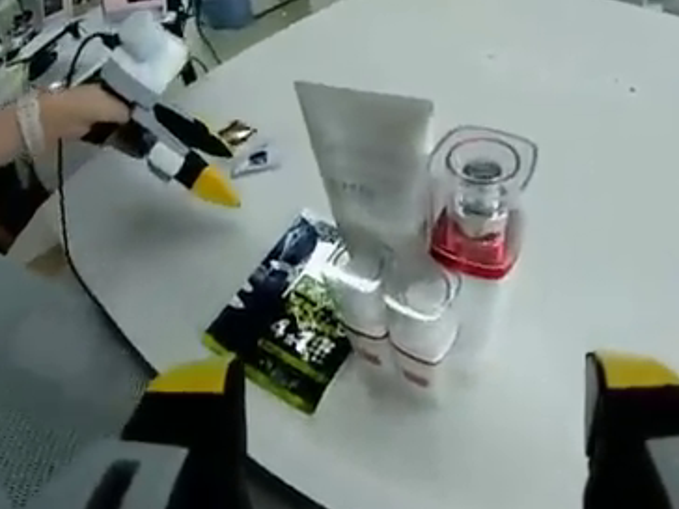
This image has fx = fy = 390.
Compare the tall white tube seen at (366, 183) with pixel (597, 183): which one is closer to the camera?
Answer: tall white tube seen at (366, 183)
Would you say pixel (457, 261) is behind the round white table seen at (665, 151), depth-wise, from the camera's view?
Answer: No.
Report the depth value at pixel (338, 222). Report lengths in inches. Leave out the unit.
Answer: 7.5
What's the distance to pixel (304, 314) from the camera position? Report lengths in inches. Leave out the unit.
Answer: 11.7
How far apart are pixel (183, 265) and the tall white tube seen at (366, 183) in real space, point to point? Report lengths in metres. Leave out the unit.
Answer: 0.259
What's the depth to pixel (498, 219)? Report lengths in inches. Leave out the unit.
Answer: 5.5
